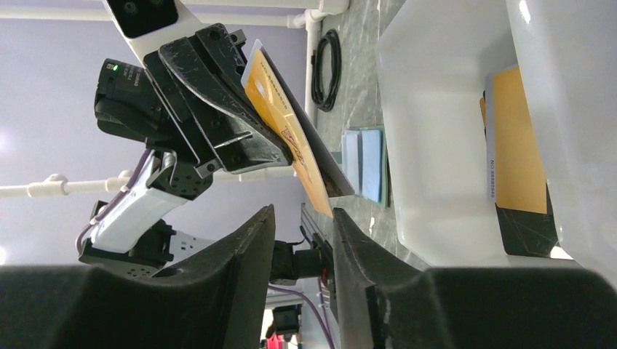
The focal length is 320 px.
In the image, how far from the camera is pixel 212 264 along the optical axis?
0.08m

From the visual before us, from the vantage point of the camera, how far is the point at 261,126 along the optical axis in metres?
0.19

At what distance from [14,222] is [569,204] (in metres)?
1.17

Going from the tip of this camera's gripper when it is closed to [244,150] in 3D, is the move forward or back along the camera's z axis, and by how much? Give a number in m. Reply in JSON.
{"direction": "forward", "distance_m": 0.083}

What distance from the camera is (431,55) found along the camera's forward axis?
22.0 cm

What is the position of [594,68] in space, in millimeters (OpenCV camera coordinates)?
(96, -36, 107)

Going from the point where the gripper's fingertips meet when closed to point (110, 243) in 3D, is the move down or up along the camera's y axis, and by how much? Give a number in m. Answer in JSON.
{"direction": "down", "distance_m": 0.083}

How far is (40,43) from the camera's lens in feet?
2.51

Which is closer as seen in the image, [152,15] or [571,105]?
[571,105]

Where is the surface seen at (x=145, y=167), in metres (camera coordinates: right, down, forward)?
(-0.205, -0.007, 0.381)

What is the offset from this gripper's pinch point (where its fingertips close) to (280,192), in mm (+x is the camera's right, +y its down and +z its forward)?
(-97, 40, 817)

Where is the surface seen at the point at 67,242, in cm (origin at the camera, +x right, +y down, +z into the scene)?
(-69.6, 19.6, 88.0)

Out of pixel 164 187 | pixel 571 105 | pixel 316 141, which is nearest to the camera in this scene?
pixel 571 105

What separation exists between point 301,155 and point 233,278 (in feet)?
0.36

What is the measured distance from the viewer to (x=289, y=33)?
2.866 feet

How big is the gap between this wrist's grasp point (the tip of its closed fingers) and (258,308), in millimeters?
62

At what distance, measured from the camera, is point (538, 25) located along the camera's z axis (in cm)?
10.5

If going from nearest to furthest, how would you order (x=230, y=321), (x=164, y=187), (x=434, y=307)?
(x=434, y=307), (x=230, y=321), (x=164, y=187)

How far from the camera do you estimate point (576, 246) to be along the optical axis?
9.5 centimetres

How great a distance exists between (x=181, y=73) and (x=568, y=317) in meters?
0.23

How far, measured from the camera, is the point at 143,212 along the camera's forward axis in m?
0.41

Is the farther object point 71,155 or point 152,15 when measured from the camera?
point 71,155

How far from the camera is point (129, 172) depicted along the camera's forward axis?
73.2 centimetres

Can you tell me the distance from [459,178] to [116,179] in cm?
73.2

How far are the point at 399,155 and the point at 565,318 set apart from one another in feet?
0.60

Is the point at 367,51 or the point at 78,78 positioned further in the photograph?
the point at 78,78

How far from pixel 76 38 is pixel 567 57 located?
1.00 meters
